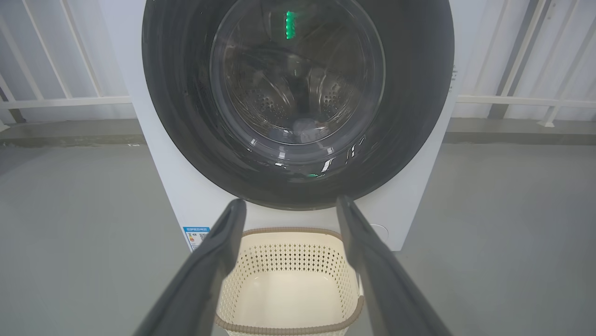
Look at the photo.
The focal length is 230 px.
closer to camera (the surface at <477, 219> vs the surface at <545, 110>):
surface at <477, 219>
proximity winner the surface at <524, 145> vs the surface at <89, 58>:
surface at <89, 58>
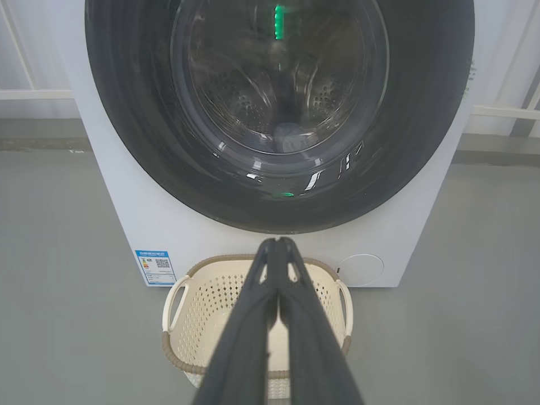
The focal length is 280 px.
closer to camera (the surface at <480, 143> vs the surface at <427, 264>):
surface at <427, 264>
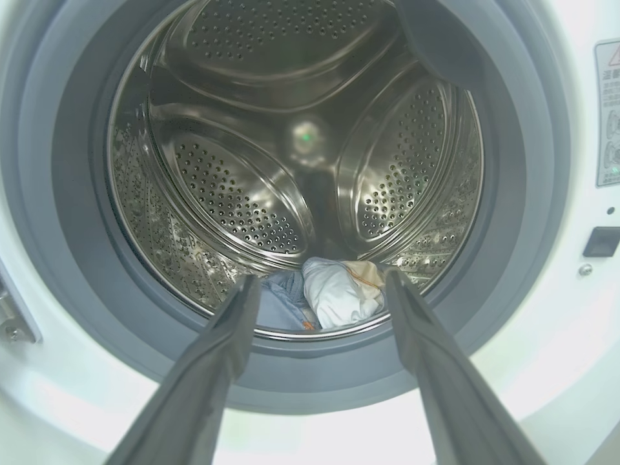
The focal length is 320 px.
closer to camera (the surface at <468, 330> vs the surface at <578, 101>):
surface at <578, 101>
